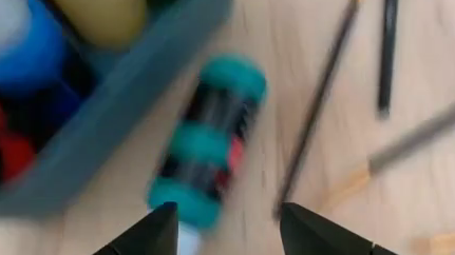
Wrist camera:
### What three-part shift, in the hand's frame, reaches the teal paint bottle seen at [208, 141]?
0.007 m left, then 0.015 m up, then 0.038 m forward.

### What three-part shift, in the hand's frame, reaches the teal tray seen at [124, 105]?
0.044 m left, then 0.027 m up, then 0.054 m forward.

